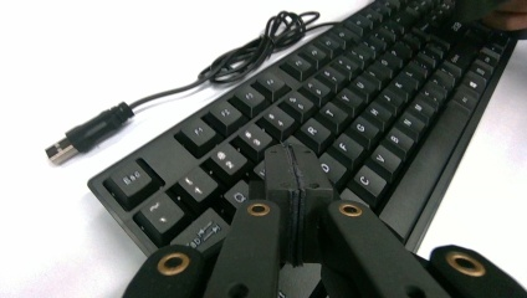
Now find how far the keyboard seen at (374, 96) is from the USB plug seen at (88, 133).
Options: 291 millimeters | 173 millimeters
173 millimeters

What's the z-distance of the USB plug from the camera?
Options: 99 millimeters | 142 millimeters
142 millimeters

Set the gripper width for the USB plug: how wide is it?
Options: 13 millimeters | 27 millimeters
13 millimeters

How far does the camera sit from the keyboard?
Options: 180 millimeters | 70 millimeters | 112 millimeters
180 millimeters

